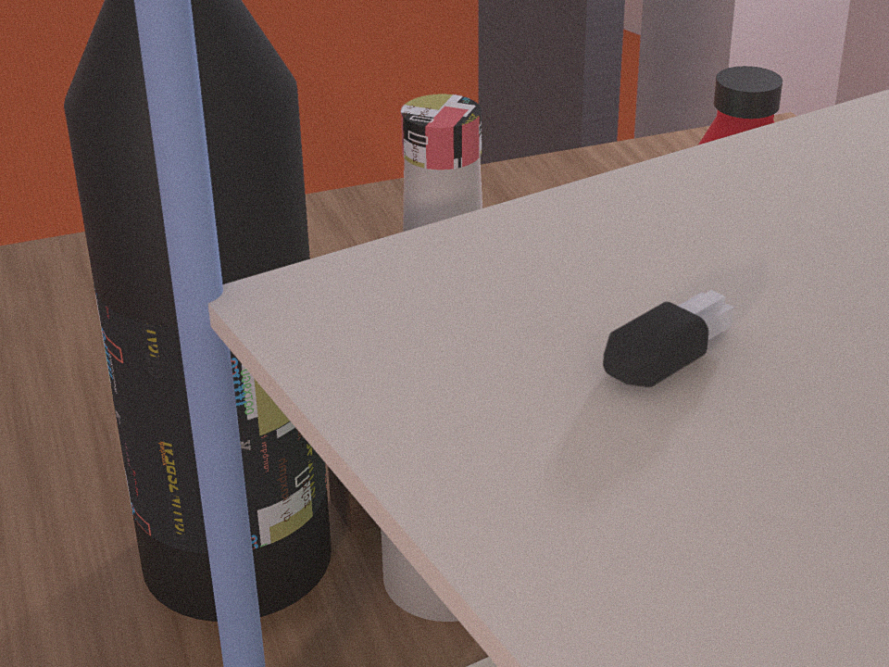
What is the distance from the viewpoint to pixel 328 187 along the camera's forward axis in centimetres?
293.0

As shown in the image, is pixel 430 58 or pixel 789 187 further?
pixel 430 58

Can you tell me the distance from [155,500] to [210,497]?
137mm

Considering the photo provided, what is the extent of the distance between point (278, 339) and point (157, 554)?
0.789ft

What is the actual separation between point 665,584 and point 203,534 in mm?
319

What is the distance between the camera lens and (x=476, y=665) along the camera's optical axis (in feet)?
2.001

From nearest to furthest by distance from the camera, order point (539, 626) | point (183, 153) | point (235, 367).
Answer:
point (539, 626), point (183, 153), point (235, 367)

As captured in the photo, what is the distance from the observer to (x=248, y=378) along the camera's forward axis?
0.580m

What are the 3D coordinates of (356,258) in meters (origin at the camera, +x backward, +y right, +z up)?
(-0.468, -0.028, 0.024)

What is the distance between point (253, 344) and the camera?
42.8 cm

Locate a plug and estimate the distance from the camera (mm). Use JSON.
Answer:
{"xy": [665, 339], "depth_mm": 403}

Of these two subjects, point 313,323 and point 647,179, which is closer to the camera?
point 313,323

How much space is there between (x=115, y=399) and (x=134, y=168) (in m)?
0.123

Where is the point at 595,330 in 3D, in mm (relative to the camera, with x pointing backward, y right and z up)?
(-431, 45, 1)

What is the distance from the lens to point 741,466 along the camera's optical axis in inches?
14.82

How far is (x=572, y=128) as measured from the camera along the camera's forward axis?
1942 millimetres

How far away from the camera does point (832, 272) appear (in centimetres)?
45.7

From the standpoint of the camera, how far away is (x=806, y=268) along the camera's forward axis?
460 mm
